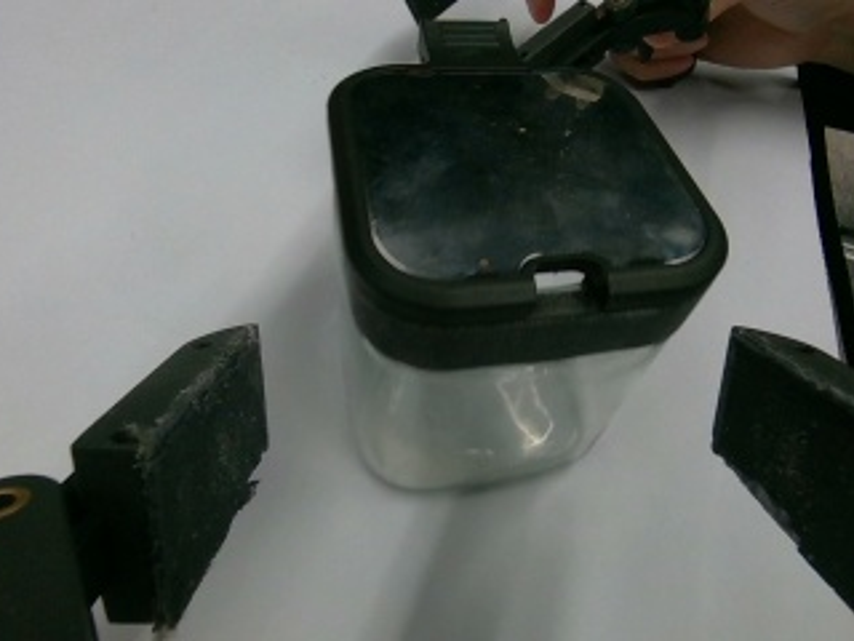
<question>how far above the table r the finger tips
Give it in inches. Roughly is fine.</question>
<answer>3 inches.</answer>
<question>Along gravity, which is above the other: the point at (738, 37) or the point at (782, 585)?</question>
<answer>The point at (738, 37).</answer>
